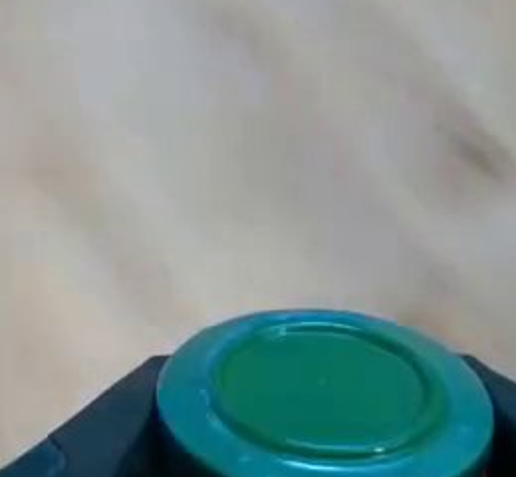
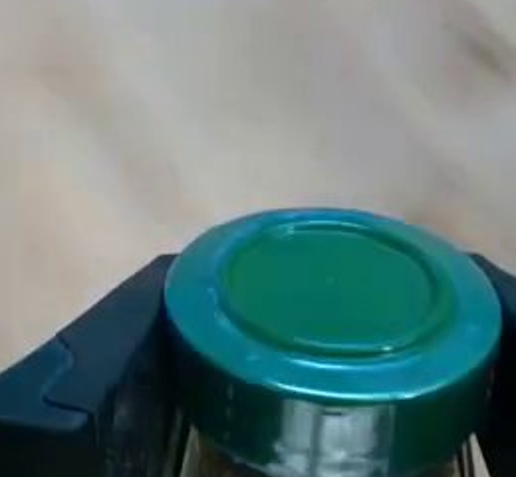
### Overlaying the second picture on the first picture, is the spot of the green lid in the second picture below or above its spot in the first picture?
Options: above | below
above

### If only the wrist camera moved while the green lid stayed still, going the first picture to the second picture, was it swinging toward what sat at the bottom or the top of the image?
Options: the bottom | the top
the bottom

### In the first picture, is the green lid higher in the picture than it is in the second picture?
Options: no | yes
no

